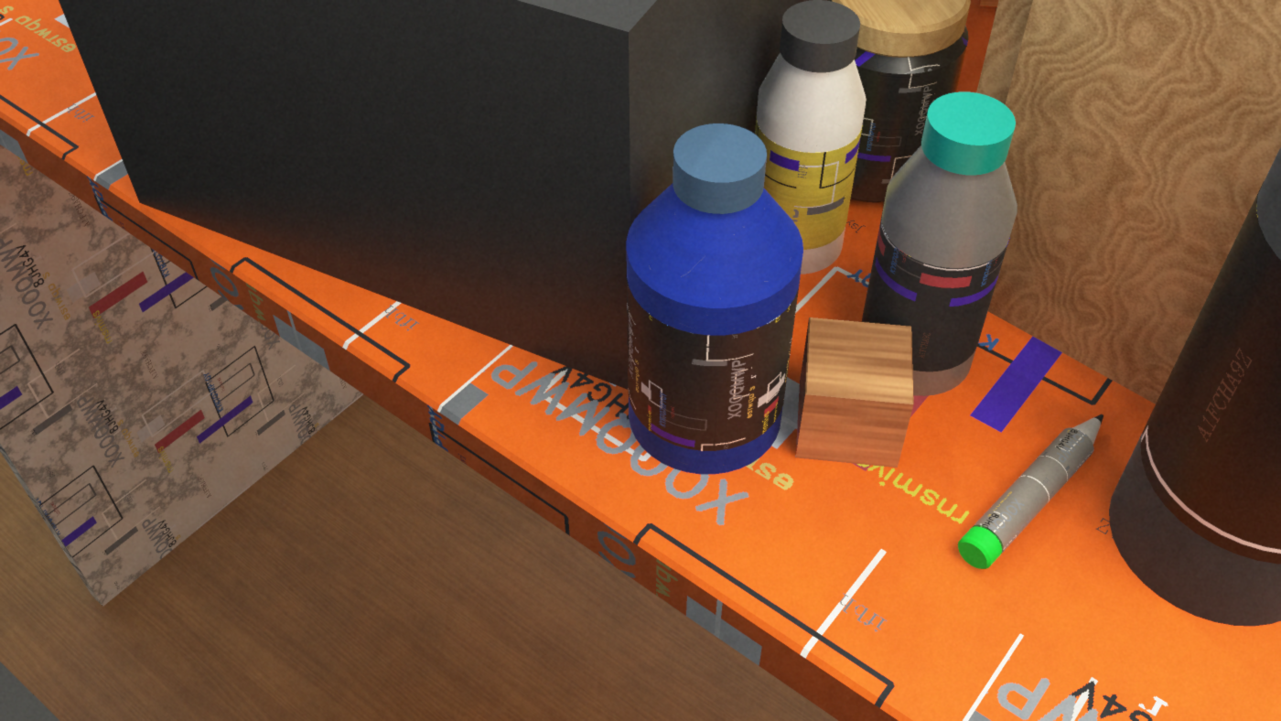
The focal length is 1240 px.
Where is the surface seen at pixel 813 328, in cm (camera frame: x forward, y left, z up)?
(47.5, -6.6, 1.2)

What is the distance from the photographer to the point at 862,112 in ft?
1.64

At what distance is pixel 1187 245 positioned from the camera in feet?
1.47

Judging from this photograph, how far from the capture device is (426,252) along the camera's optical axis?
50.5 cm

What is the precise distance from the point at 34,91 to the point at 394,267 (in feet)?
0.85

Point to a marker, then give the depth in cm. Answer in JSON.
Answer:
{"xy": [1028, 495], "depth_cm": 45.4}

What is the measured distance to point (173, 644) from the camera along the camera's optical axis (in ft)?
4.49

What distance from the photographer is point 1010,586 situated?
1.458ft

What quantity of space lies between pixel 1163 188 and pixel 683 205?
0.577 ft

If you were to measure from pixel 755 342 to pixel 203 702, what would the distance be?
109.4 cm

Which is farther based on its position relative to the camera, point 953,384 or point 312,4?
point 953,384

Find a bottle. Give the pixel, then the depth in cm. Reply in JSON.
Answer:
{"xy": [813, 124], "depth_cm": 49.0}

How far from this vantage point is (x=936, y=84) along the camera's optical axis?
1.740 feet

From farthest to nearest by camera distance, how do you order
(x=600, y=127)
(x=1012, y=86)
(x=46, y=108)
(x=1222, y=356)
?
1. (x=46, y=108)
2. (x=1012, y=86)
3. (x=600, y=127)
4. (x=1222, y=356)

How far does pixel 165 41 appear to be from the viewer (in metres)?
0.49

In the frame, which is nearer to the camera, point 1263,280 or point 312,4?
point 1263,280

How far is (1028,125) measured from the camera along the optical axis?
465 mm

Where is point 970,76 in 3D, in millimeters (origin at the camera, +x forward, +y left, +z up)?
(648, -173, 149)

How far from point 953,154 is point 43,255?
94.6 cm
